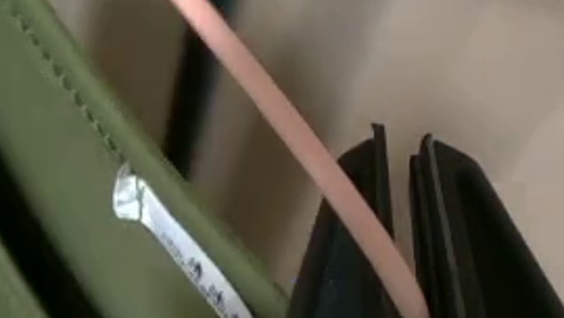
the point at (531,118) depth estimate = 68.2 centimetres.
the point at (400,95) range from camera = 65.7 centimetres.
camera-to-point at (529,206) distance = 82.1 centimetres.
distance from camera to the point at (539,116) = 67.9 centimetres.
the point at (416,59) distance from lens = 61.3 centimetres.
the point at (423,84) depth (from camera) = 64.1 centimetres.
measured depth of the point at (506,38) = 58.6 centimetres.
